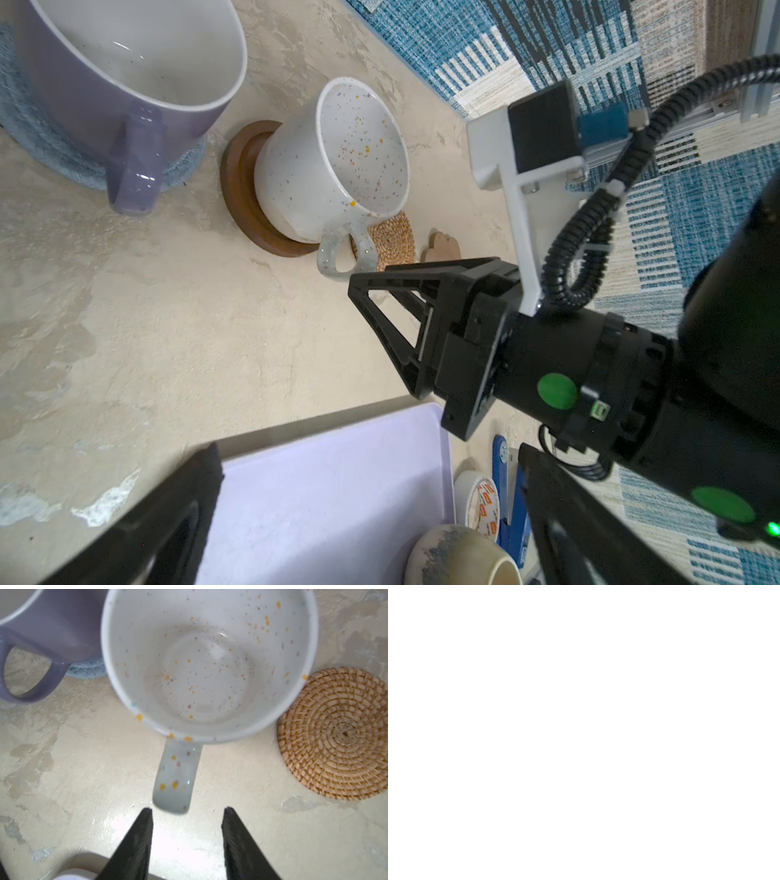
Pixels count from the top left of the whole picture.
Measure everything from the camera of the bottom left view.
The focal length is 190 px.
Prompt: distance left right from fingers to the rattan coaster located at (343, 733)?
Response: Estimate: 13.8 cm to the right.

Prompt: How deep is the rattan coaster located at (343, 733) relative to the fingertips, in the gripper's pointing direction?
Response: Roughly 7.9 cm ahead of the tips.

